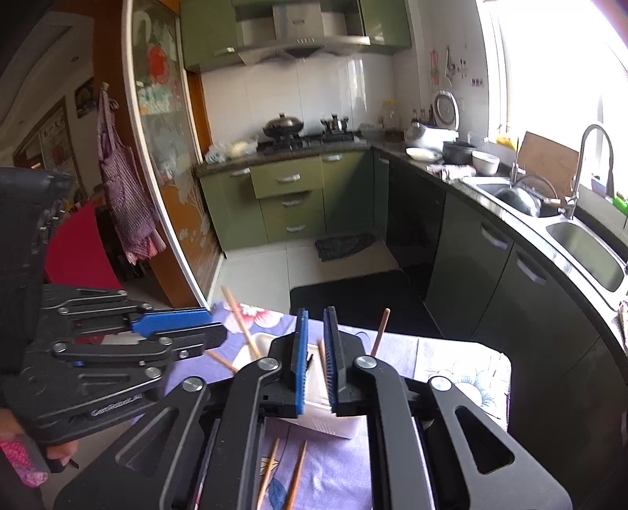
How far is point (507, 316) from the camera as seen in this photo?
1.916ft

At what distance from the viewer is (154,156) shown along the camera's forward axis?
101.3cm

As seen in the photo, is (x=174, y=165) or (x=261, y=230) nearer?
(x=174, y=165)

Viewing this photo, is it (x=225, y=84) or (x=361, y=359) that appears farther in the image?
(x=225, y=84)

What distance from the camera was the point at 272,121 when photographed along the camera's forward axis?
160.7 cm

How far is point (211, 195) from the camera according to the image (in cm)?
163.9

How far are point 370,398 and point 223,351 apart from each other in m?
0.43

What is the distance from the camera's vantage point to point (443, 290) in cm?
104.0

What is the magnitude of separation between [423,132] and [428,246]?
66.7cm

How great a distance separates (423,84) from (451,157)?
0.92m

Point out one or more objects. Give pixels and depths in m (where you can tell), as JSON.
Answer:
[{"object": "thin chopstick", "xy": [322, 353]}, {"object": "holder", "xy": [314, 422], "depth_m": 0.239}]

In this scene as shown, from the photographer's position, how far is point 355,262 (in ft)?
5.85

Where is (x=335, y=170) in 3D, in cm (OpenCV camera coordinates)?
(16.9, -62.7, 163.9)

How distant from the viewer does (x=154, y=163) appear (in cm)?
102.2

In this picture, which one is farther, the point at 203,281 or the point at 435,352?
the point at 203,281

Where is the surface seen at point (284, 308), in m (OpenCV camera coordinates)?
(-0.171, 0.314, 1.491)

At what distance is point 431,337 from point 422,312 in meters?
0.20

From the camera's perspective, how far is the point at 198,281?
144.0 cm
